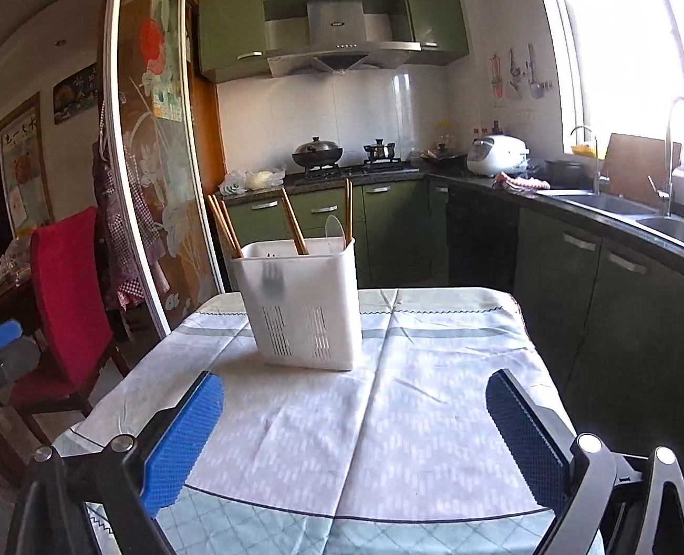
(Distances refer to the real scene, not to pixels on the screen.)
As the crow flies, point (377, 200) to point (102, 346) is 160 cm.
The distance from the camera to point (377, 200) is 183 cm.
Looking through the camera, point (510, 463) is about 23 cm away.
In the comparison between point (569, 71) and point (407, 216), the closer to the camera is point (569, 71).
